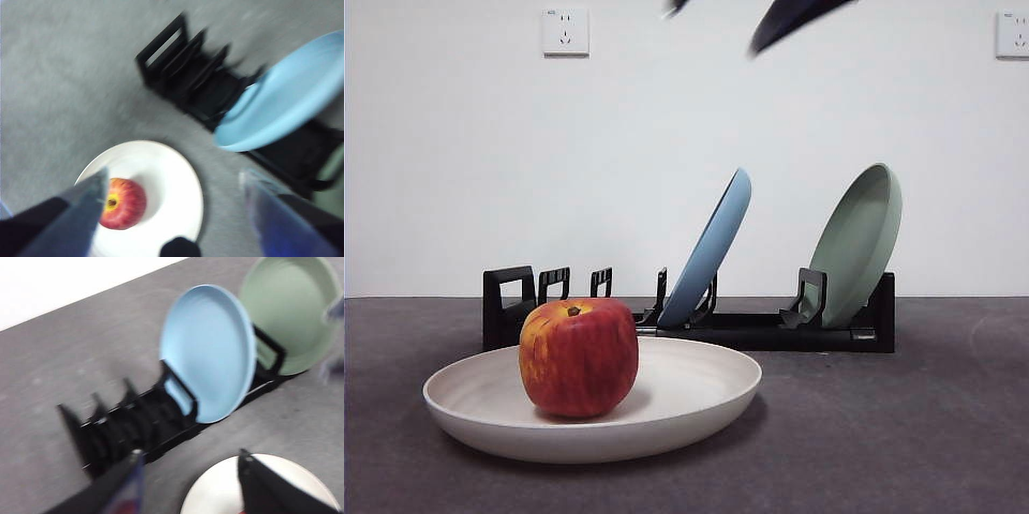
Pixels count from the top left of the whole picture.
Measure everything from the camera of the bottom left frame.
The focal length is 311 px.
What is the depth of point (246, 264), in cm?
80.9
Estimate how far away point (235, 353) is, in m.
0.437
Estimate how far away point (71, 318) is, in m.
0.715
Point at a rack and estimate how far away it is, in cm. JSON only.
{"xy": [117, 431], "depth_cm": 48.7}
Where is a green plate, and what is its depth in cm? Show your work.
Pixel: (288, 301)
Edge pixels: (256, 327), (338, 284)
Size in pixels = √((338 - 256)² + (327 - 284)²) = 93 px
Physical size ≈ 15.4 cm
Depth = focal length · physical size / size in pixels = 311 · 15.4 / 93 = 51.5 cm
